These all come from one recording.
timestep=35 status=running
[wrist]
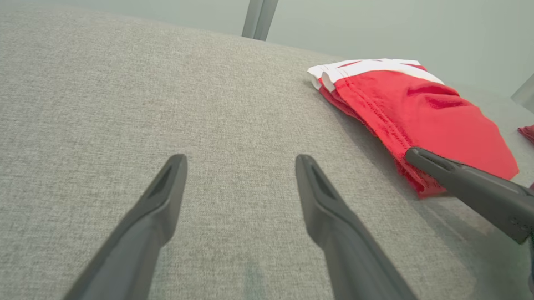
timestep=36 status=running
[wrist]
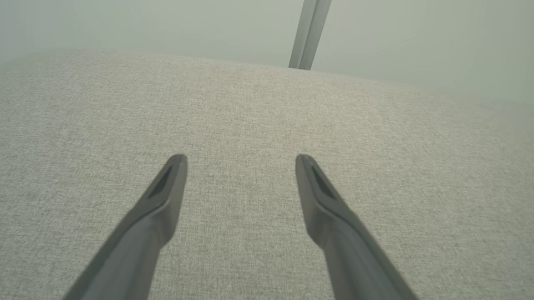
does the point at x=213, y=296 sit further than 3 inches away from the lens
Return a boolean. true
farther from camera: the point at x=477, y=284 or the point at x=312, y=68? Depth comparison of the point at x=477, y=284 and the point at x=312, y=68: the farther is the point at x=312, y=68.
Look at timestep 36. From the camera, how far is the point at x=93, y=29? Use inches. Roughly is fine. The point at x=93, y=29 sits 26 inches from the camera.
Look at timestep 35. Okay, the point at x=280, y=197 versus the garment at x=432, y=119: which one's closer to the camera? Weighing the point at x=280, y=197 against the garment at x=432, y=119 for camera distance, the nearer is the point at x=280, y=197.
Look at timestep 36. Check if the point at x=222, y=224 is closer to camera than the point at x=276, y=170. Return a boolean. true
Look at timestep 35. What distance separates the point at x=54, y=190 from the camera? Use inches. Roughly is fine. The camera sees the point at x=54, y=190 at a depth of 5 inches.
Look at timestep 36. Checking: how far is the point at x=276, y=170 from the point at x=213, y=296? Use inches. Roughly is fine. The Euclidean distance from the point at x=276, y=170 to the point at x=213, y=296 measures 5 inches.
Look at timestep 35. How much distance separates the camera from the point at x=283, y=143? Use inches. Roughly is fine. The camera's distance to the point at x=283, y=143 comes out to 9 inches.
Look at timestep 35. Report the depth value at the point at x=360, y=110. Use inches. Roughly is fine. The z-distance from the camera to the point at x=360, y=110 is 10 inches.
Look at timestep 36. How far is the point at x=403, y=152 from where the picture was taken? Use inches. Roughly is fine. The camera's distance to the point at x=403, y=152 comes out to 12 inches.
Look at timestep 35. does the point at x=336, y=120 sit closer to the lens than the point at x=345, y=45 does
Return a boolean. true
